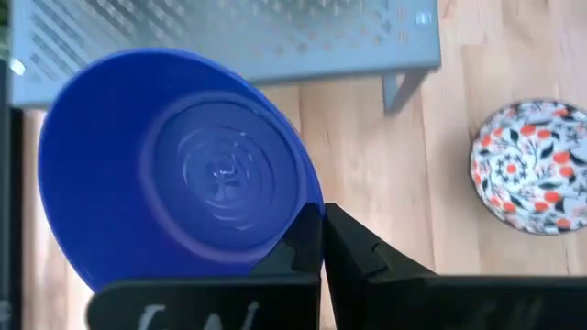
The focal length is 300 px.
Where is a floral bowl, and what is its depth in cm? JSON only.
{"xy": [528, 150], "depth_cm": 30.1}
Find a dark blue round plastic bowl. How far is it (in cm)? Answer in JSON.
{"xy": [178, 180], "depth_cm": 15.3}
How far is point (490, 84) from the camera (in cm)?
32.4
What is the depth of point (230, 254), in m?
0.153
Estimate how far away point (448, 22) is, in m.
0.334
